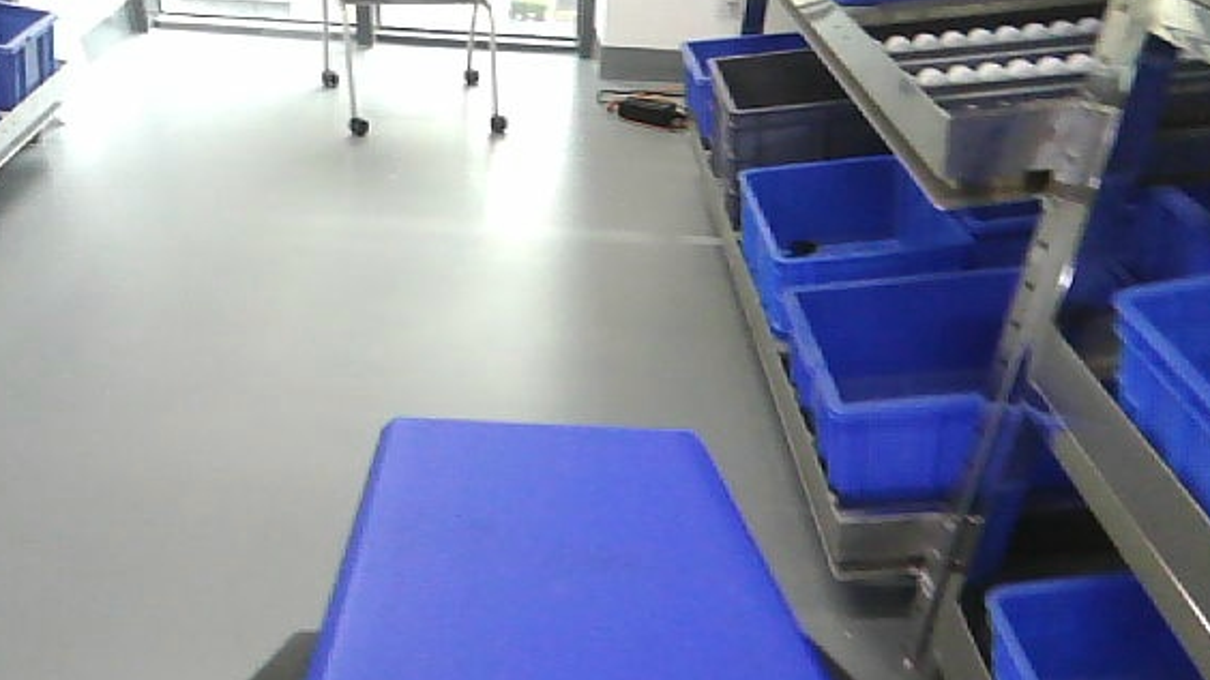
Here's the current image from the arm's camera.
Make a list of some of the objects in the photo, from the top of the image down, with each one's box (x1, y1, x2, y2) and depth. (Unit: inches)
- blue plastic bin: [742, 157, 974, 339]; 83.6 in
- blue plastic bin: [787, 270, 1019, 506]; 67.1 in

